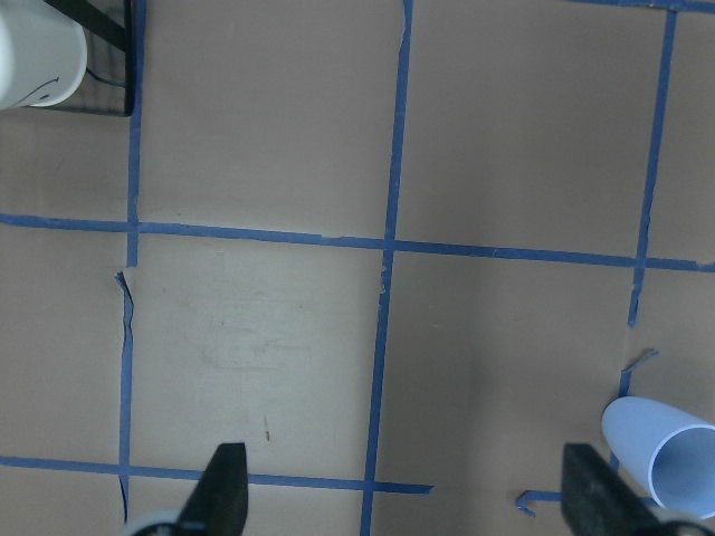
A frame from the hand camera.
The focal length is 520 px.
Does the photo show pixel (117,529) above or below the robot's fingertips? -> Pixel (117,529) appears below the robot's fingertips in the photo.
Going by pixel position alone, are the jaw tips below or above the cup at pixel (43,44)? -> The jaw tips appear below the cup at pixel (43,44) in the image.
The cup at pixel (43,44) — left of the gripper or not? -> Yes
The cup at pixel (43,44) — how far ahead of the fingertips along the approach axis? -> The cup at pixel (43,44): 21.6 cm.
